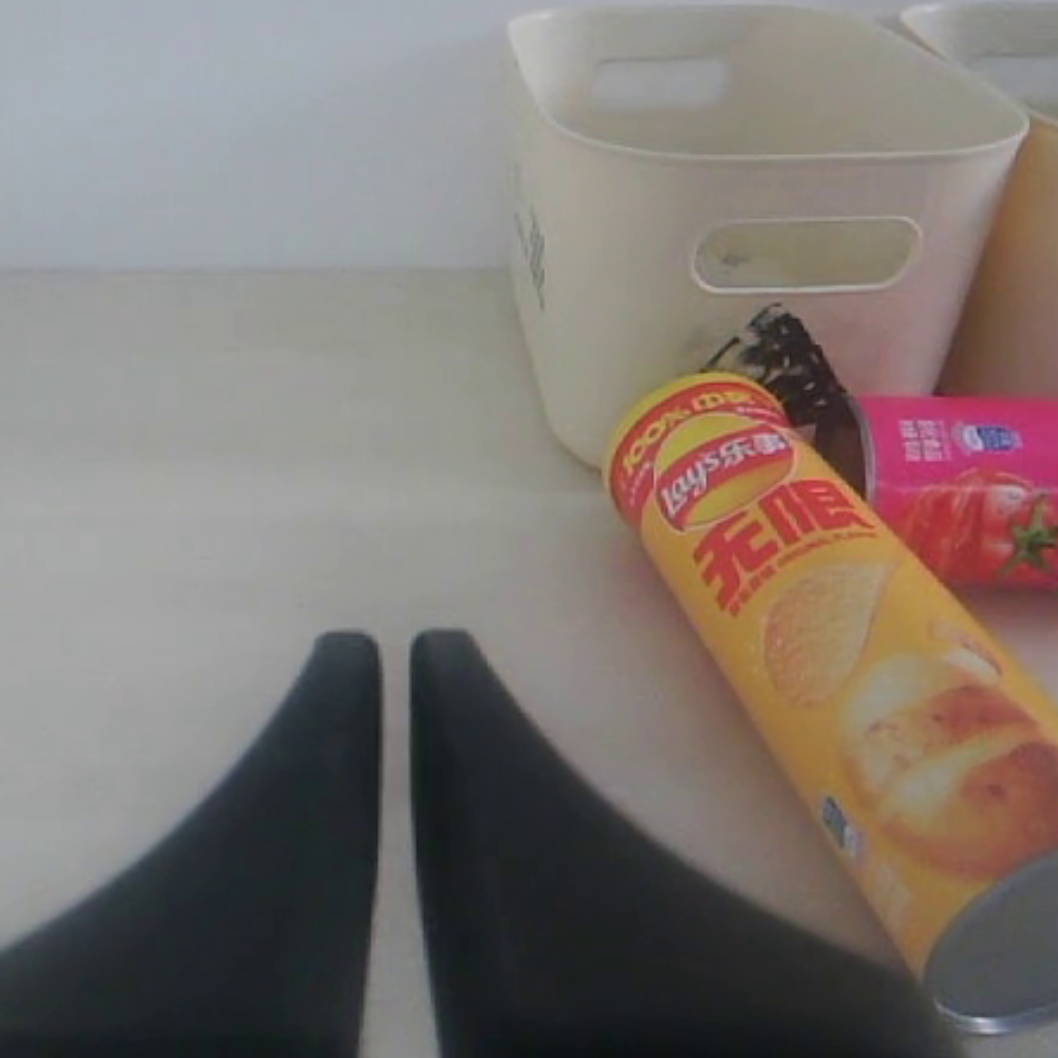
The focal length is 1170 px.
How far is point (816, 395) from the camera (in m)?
0.451
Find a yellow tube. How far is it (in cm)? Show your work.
Position in the image: (866, 723)
Edges: (781, 760), (981, 627)
Span in the image = √((981 − 781)² + (760 − 627)²) = 240 px
True span ≈ 6.4 cm
Distance = focal length × true span ÷ span in the image = 1170 × 6.4 ÷ 240 = 31.2 cm
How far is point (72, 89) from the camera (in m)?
0.641
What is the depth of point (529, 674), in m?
0.405
